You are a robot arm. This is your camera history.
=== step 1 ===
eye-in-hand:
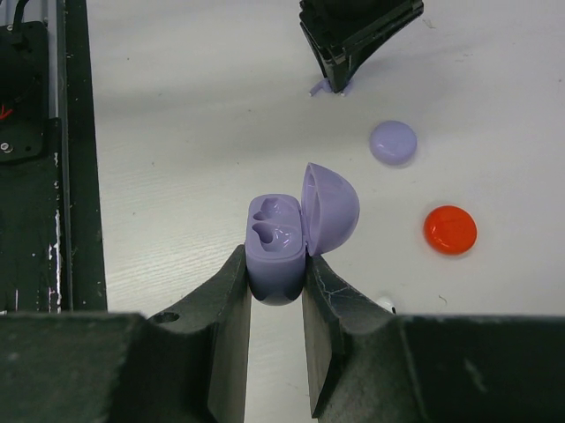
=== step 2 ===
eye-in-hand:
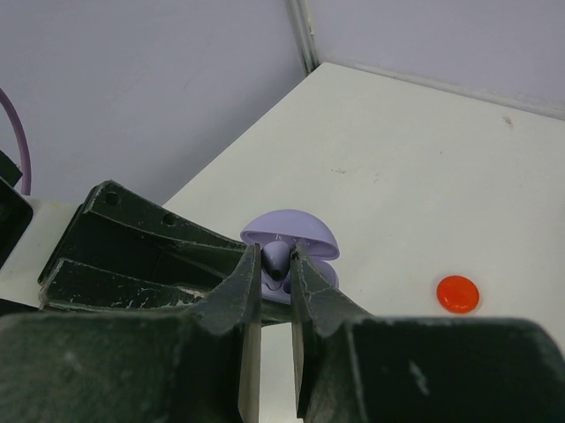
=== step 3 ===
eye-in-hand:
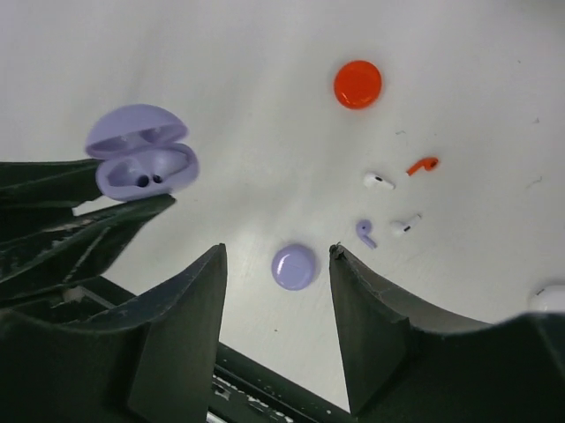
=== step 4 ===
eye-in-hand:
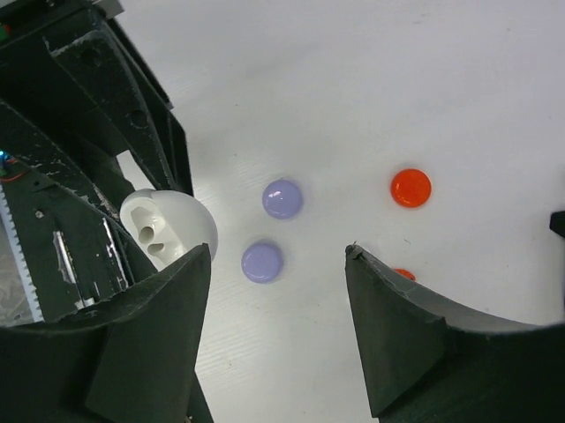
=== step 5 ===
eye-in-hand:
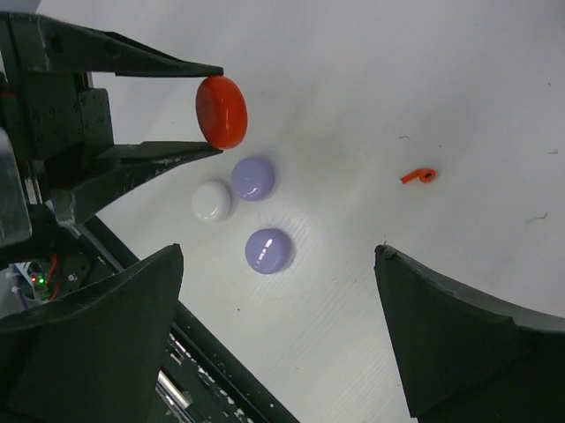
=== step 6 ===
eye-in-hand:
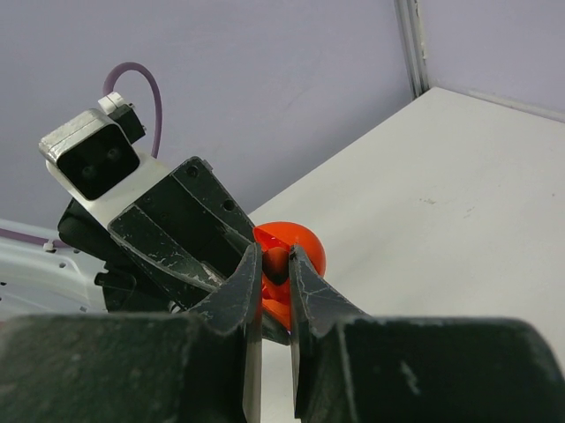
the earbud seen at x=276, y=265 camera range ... 13.4cm
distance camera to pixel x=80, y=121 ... 19.8cm
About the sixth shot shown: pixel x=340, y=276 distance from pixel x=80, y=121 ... 45.5cm
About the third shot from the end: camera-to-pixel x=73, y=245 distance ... 44.2cm
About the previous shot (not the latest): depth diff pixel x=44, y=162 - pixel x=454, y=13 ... -15.8cm
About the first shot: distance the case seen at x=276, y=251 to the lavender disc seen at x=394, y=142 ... 28.3cm
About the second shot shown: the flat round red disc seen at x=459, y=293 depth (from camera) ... 43.0cm
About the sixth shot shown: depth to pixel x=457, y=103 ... 74.2cm
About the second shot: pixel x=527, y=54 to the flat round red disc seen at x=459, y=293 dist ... 39.3cm
